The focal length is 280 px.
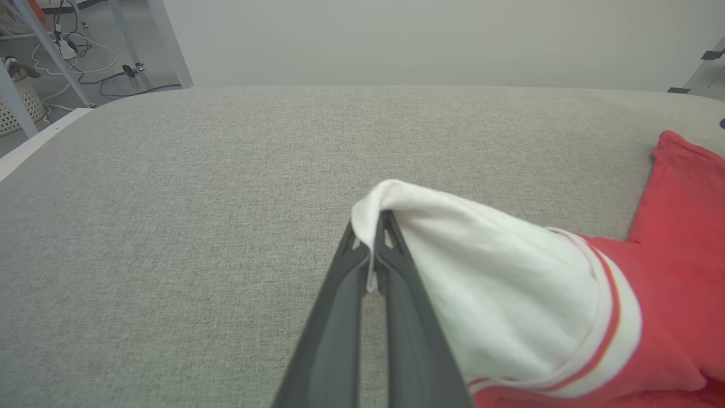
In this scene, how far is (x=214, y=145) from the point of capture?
265mm

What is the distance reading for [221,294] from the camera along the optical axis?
0.547ft

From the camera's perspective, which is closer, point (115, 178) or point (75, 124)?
point (115, 178)

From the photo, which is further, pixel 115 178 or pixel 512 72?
pixel 512 72

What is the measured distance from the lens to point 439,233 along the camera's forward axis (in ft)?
0.325

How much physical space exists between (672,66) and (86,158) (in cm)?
107.8

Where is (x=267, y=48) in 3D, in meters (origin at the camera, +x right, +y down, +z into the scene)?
(-0.196, -0.296, 0.560)

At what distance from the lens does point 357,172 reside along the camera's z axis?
24.1cm

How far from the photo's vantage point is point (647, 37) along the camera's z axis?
557 millimetres

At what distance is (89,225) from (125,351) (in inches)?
4.42

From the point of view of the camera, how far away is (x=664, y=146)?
273 millimetres

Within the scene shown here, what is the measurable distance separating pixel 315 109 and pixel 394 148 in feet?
0.372

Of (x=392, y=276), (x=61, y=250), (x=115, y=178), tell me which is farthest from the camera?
(x=115, y=178)

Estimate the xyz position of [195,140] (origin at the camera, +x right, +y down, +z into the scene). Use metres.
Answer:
(-0.165, -0.053, 0.271)

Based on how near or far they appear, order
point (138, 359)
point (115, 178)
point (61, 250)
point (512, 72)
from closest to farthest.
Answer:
point (138, 359) → point (61, 250) → point (115, 178) → point (512, 72)

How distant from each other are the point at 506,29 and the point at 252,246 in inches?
24.46

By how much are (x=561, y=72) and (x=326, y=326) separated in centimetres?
76.4

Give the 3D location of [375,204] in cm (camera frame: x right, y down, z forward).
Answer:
(0.4, 0.3, 9.2)

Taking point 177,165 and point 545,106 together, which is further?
point 545,106

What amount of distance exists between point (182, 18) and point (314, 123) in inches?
17.90

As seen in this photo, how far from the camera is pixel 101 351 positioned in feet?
0.472

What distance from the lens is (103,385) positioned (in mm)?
134

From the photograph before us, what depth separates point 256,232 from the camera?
0.644 feet
